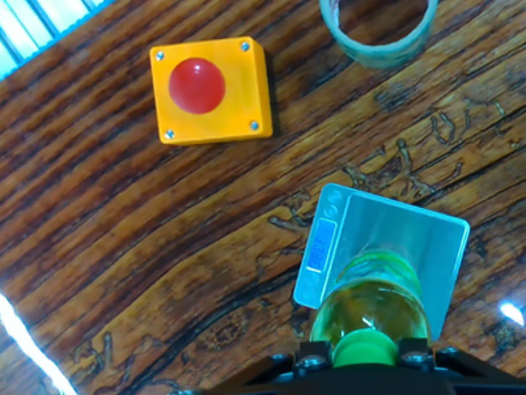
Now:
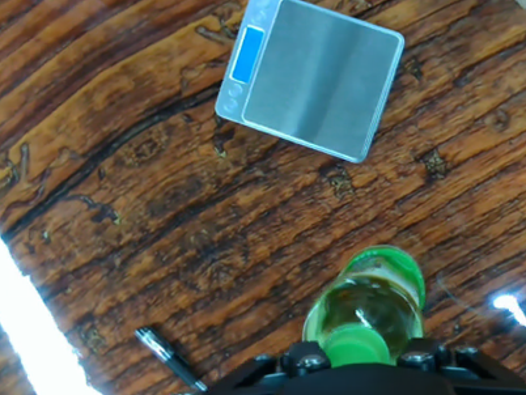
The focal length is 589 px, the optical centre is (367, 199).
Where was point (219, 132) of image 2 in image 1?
[296, 314]
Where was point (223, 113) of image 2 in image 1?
[301, 300]
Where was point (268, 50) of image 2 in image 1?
[341, 240]
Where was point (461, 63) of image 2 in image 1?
[523, 241]
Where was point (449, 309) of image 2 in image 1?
out of view
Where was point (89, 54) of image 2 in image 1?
[166, 246]
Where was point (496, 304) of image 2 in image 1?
out of view
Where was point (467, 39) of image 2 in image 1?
out of view
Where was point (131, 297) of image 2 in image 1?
out of view
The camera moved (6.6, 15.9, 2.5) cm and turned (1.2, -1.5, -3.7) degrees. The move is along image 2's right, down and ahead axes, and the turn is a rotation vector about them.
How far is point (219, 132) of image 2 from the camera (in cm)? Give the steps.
Match in image 1: (296, 314)
Lens distortion: small
With the camera's turn undone = (296, 314) rotated by (-1.2, 1.5, 3.7) degrees = (304, 322)
Disparity in y = 322 - 132 = 190 px
Pixels from centre = 322 - 199 = 123 px
Depth = (focal length * move down - pixels from centre * move ahead) / disparity = (589 * 15.9 - 123 * 2.5) / 190 = (9365.1 - 307.5) / 190 = 9057.6 / 190 = 47.7 cm
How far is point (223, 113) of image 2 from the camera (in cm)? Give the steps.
Match in image 1: (301, 300)
Lens distortion: small
With the camera's turn undone = (301, 300) rotated by (-1.2, 1.5, 3.7) degrees = (310, 308)
Disparity in y = 308 - 113 = 195 px
Pixels from centre = 308 - 199 = 109 px
Depth = (focal length * move down - pixels from centre * move ahead) / disparity = (589 * 15.9 - 109 * 2.5) / 195 = (9365.1 - 272.5) / 195 = 9092.6 / 195 = 46.6 cm
